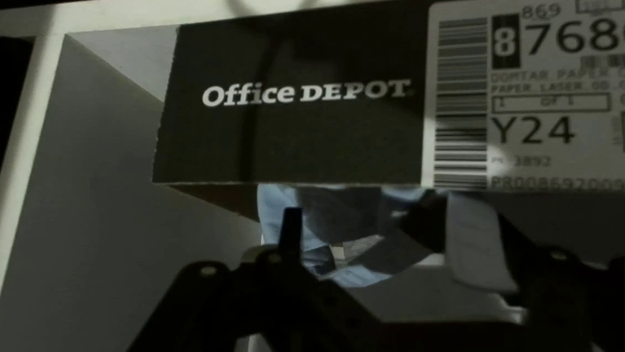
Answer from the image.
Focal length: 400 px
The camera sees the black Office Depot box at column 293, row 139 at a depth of 6 inches.
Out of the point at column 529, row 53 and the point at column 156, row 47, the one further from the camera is the point at column 156, row 47.
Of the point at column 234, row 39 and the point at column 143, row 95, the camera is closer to the point at column 234, row 39.
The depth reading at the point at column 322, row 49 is 6 inches.
